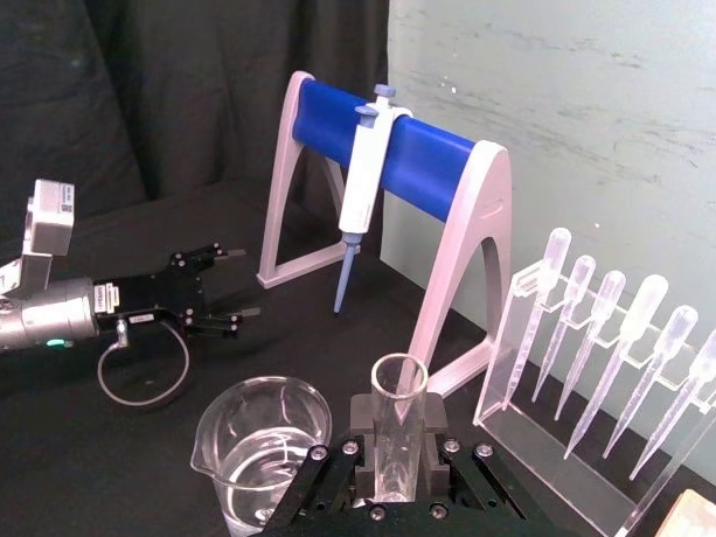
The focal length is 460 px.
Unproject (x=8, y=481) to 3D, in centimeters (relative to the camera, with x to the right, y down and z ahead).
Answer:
(-31.2, 19.1, 41.1)

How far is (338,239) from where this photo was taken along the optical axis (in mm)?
753

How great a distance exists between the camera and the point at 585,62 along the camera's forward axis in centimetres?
64.5

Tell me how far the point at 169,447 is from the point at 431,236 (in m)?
0.720

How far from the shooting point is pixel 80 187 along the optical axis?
0.756 m

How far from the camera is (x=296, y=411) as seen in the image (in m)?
0.379

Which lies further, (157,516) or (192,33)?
(192,33)

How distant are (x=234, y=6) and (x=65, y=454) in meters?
0.686

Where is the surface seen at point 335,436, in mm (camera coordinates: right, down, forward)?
(-22, 167, 458)

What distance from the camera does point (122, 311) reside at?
427 millimetres

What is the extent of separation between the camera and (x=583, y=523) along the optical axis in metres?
0.388

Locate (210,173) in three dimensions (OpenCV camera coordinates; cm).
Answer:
(-28.6, -18.5, 89.3)

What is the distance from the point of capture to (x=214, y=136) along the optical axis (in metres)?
0.856

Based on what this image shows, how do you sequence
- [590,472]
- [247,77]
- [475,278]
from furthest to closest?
[475,278]
[247,77]
[590,472]

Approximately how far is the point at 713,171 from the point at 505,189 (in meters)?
0.387

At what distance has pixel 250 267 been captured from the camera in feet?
2.232

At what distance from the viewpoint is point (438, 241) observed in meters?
1.006

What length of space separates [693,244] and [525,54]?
371 millimetres

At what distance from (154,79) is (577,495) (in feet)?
2.674

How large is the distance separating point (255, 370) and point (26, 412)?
0.231 meters

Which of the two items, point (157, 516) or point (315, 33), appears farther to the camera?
point (315, 33)

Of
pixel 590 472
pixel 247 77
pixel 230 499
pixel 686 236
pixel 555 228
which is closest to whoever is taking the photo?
pixel 230 499

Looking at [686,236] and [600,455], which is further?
[686,236]
